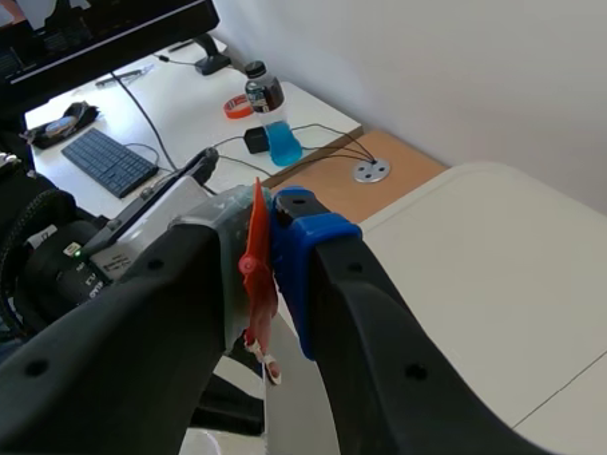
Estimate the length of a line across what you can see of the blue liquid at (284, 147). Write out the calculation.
Physical span ≈ 9.6 cm
Endpoints: (276, 121), (290, 163)
Span in pixels = sqrt((290 - 276)^2 + (163 - 121)^2) = 44 px
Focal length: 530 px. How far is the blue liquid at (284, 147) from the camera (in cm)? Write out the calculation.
Distance from the camera = focal length * physical span / span in pixels = 530 * 9.6 / 44 = 115.6 cm
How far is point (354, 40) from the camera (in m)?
1.053
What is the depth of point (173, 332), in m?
0.087
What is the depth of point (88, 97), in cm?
171.3
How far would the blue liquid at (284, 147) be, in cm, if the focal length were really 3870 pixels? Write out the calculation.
Distance from the camera = focal length * physical span / span in pixels = 3870 * 9.6 / 44 = 844.4 cm
